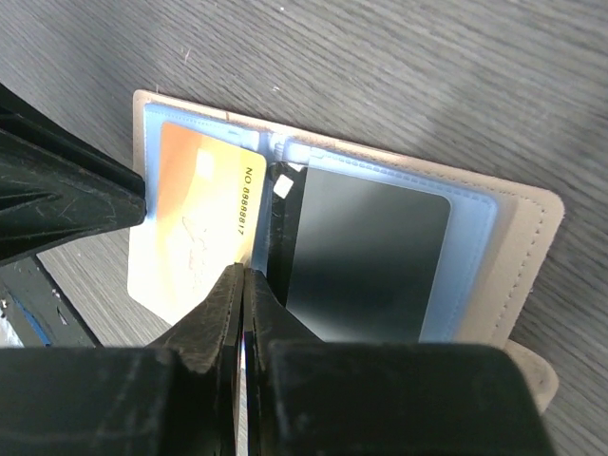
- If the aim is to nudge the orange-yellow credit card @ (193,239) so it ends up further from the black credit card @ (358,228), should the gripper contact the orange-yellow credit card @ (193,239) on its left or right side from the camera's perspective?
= right
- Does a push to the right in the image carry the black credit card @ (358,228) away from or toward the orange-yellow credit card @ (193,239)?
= away from
